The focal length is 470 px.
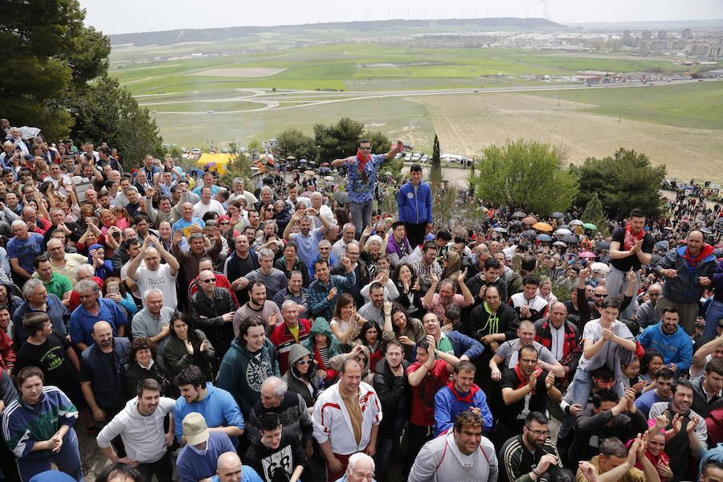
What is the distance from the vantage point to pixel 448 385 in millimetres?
5004

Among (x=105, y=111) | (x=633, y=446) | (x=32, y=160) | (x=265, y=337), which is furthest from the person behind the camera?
(x=105, y=111)

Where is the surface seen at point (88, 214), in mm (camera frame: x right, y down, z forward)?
(-4699, -450, 8164)

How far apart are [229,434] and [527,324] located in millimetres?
3409

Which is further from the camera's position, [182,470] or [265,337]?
[265,337]

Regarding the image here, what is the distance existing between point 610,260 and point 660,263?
0.69m

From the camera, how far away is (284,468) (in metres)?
4.42

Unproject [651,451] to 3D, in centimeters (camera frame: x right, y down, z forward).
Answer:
(275, 199, 448)

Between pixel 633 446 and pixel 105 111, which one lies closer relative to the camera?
pixel 633 446

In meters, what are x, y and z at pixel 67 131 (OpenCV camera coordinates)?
(-15.04, -5.62, 24.27)

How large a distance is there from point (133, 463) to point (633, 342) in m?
5.44

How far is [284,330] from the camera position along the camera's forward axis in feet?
18.7

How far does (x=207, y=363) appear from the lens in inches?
214

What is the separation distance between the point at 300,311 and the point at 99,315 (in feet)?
7.83

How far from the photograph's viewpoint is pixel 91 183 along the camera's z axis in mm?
10648

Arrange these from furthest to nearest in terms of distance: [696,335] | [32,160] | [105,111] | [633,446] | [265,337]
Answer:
[105,111]
[32,160]
[696,335]
[265,337]
[633,446]

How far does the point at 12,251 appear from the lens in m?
7.19

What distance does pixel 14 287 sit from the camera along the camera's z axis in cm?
615

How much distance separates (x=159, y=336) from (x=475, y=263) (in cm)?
504

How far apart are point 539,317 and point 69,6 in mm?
26952

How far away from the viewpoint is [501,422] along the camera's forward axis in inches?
208

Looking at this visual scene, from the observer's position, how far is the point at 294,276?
6.35 meters

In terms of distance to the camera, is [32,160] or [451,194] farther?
[451,194]
